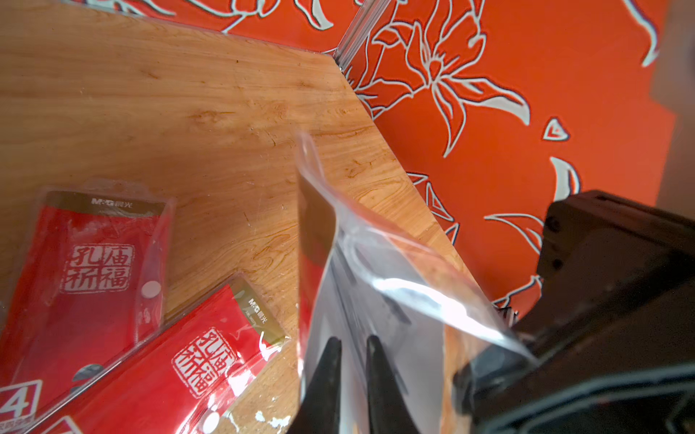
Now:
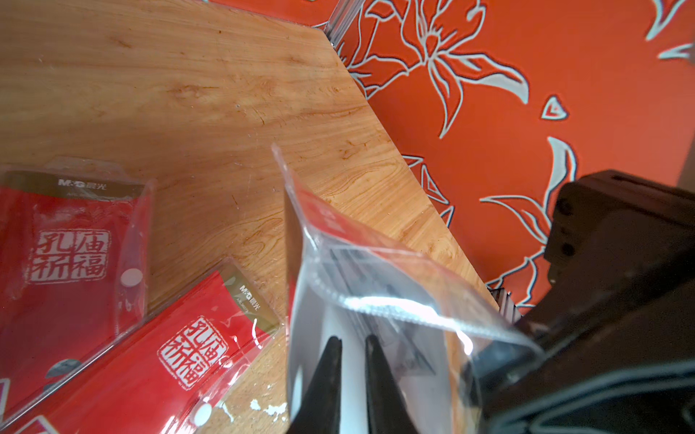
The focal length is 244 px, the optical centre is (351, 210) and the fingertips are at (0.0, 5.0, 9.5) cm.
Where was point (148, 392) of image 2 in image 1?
[162, 399]
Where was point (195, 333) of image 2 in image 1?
[206, 343]
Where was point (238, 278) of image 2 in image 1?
[247, 291]
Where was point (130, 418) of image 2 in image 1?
[145, 423]
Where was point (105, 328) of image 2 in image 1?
[125, 336]
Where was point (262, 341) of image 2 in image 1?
[268, 353]
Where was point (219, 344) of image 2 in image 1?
[228, 355]
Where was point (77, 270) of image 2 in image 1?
[104, 282]
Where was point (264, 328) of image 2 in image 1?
[270, 341]
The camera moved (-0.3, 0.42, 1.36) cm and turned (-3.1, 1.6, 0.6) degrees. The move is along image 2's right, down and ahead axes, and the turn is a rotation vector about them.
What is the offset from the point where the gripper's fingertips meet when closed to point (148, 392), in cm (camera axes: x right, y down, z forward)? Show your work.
Same point in image 1: (162, 399)
Lens distortion: small, but non-square pixels can throw off triangulation
Depth by eye ≈ 16.3 cm
Right of the camera ≈ -13.6 cm
Down from the camera ≈ 11.5 cm
Offset = (right, down, depth) - fingertips = (-13.6, 11.5, 16.3) - (0.0, 5.0, 9.5) = (-13.6, 6.5, 6.8) cm
If I closed now, would that point be between the fingertips? no
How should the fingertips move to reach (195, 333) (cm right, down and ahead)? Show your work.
Same point in image 1: (206, 343)
Lens distortion: small
Corrected for the turn = (206, 343) rotated by (3.1, -1.6, -0.6) degrees = (202, 330)
Disparity in x = 202 - 195 = 7 px, too small to triangulate
Depth by eye ≈ 19.0 cm
Right of the camera ≈ -12.2 cm
Down from the camera ≈ 9.0 cm
Offset = (right, down, depth) - fingertips = (-12.2, 9.0, 19.0) - (0.0, 5.0, 9.5) = (-12.2, 4.0, 9.5) cm
If I closed now, would that point be between the fingertips? no
